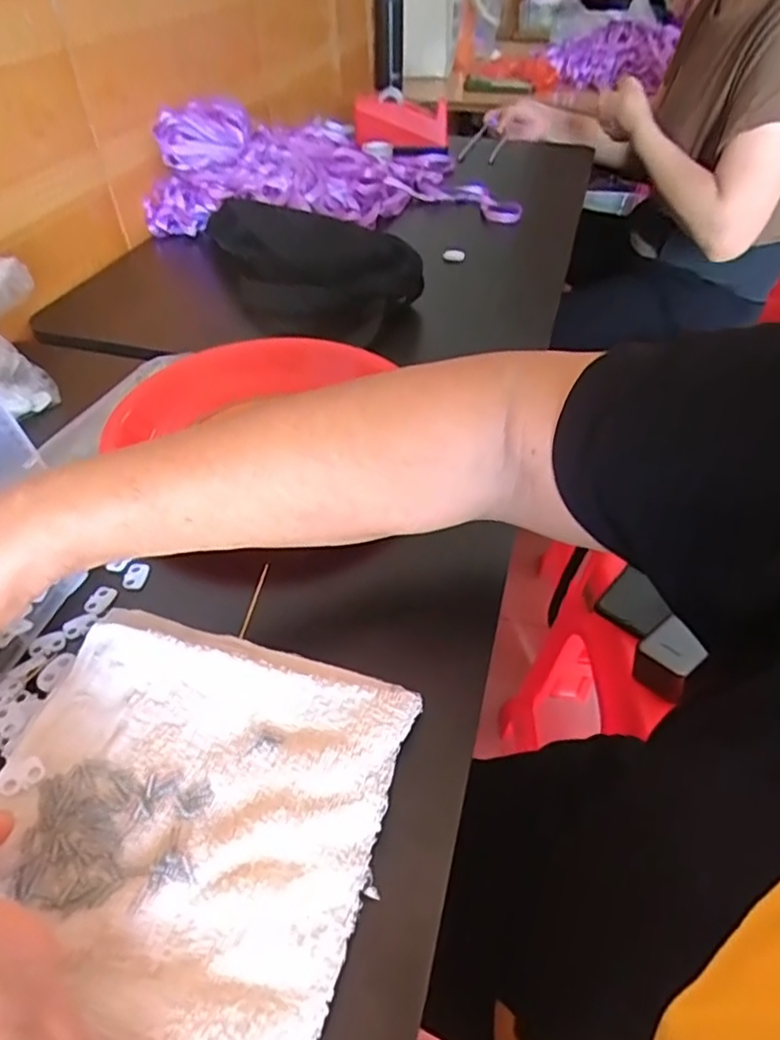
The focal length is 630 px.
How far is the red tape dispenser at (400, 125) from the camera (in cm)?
97.7
